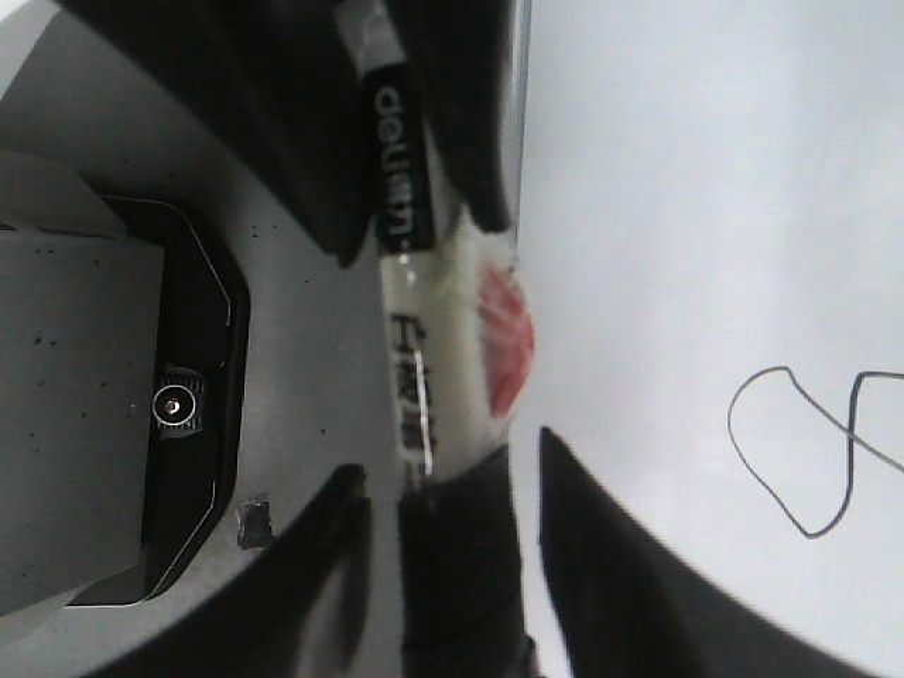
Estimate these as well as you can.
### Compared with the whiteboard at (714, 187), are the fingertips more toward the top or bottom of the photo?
Bottom.

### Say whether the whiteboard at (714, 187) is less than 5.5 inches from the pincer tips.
No.

